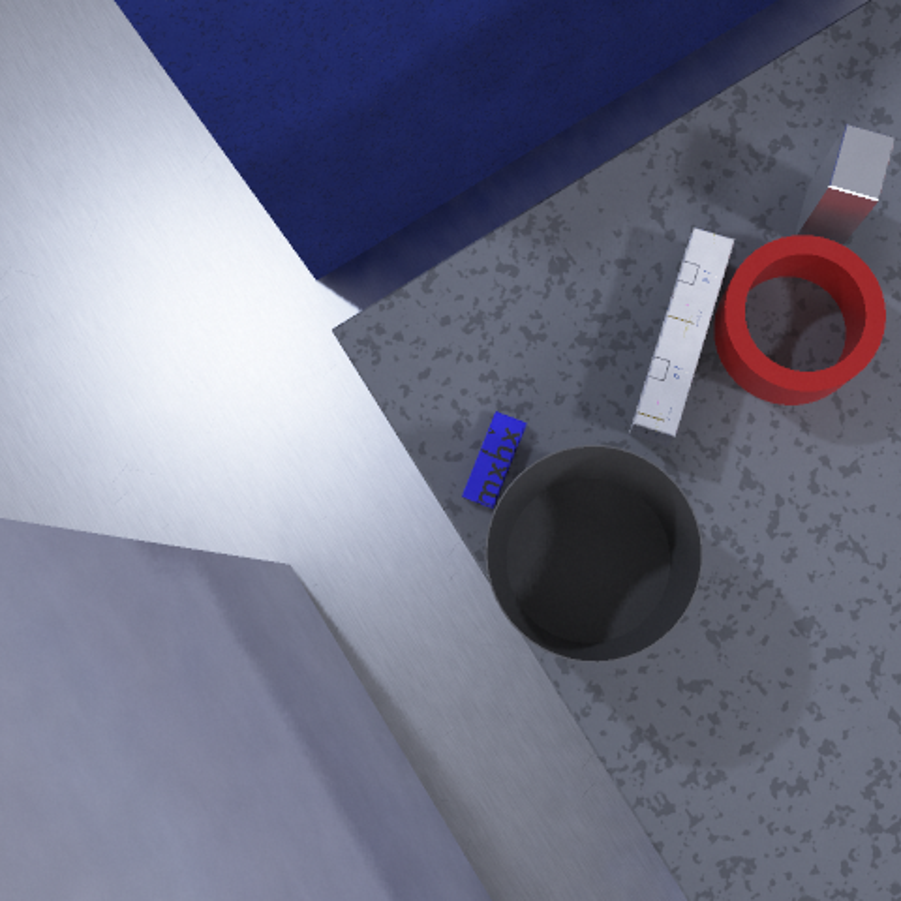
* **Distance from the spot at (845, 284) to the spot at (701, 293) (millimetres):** 96 mm
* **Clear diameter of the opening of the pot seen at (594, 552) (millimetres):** 120 mm
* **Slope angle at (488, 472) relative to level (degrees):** 0 deg
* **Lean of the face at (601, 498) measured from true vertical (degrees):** 90 deg
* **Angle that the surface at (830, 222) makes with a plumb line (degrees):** 0 deg
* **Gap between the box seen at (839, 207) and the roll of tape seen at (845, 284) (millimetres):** 11 mm
